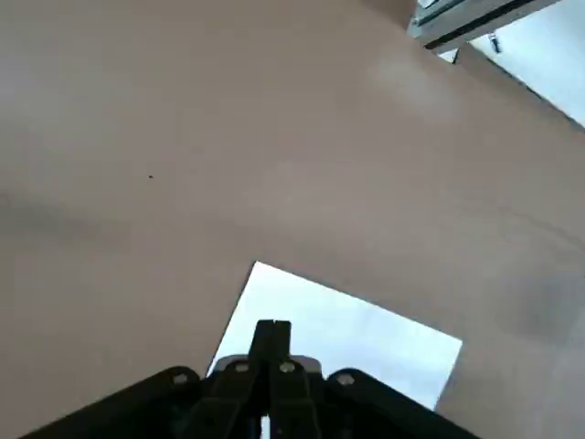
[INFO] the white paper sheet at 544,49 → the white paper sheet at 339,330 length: 44cm
